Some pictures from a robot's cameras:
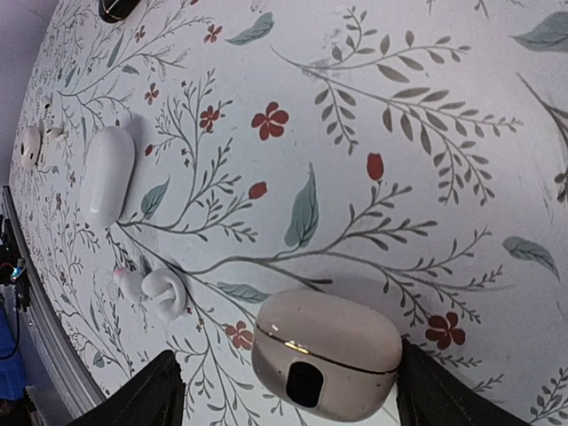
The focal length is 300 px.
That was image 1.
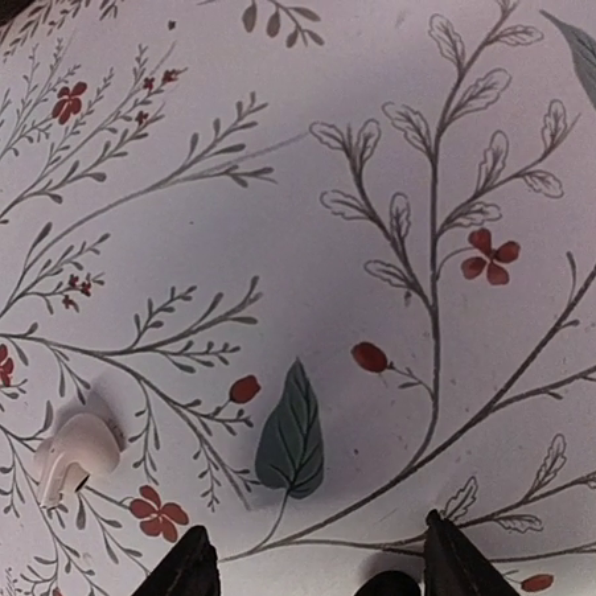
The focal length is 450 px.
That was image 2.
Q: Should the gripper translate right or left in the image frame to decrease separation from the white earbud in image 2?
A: left
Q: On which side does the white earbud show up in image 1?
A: left
